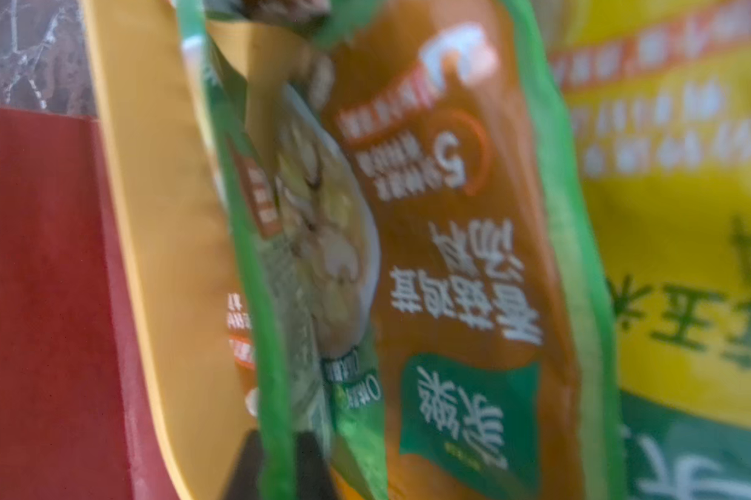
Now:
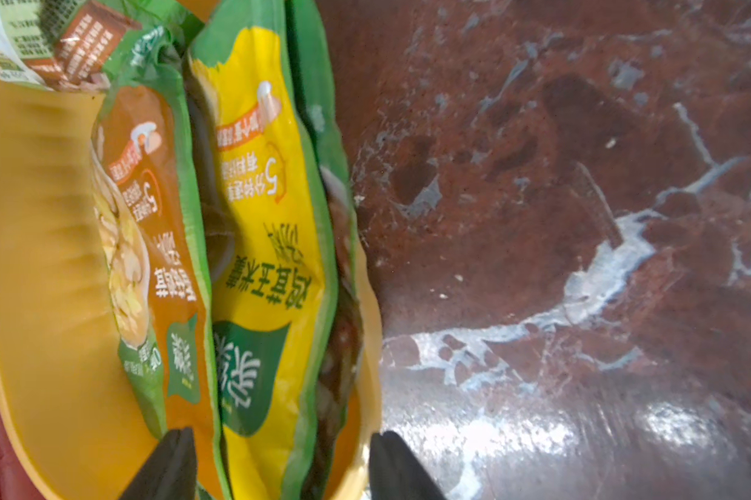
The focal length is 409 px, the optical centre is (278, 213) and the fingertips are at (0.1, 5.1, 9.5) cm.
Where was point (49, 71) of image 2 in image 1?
out of view
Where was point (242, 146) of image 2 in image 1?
[664, 72]
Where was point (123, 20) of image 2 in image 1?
out of view
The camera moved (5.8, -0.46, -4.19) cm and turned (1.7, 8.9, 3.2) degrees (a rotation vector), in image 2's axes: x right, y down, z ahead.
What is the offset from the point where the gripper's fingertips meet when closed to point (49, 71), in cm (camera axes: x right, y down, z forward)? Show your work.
Same point in image 1: out of view, so can't triangulate
Depth by eye ≈ 14.9 cm
Right of the camera ≈ -8.4 cm
Down from the camera ≈ -4.8 cm
From the fingertips = (right, down, depth) − fingertips = (-8.4, -4.8, 14.9) − (0.1, 5.1, 9.5) = (-8.5, -9.9, 5.4) cm
Would the fingertips close on that exact spot? no
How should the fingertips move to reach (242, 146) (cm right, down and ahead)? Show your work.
Same point in image 1: (664, 72)
Lens distortion: small
Without the rotation = (664, 72) rotated by (-1.7, -8.9, -3.2) degrees = (549, 84)
Parallax in x = 549 − 242 = 307 px
Pixels from centre = 549 − 278 = 271 px
Depth = (focal length × move right − pixels from centre × move ahead) / parallax = (409 × 5.8 − 271 × (-4.19)) / 307 = (2372.2 − (-1135.49)) / 307 = 3507.69 / 307 = 11.4 cm
Right of the camera = (x − centre x) × depth / focal length = (242 − 278) × 11.4 / 409 = -1.0 cm
Down from the camera = (y − centre y) × depth / focal length = (146 − 213) × 11.4 / 409 = -1.9 cm
From the fingertips = (right, down, depth) − fingertips = (-1.0, -1.9, 11.4) − (0.1, 5.1, 9.5) = (-1.1, -7.0, 1.9) cm
Would the fingertips close on that exact spot? no
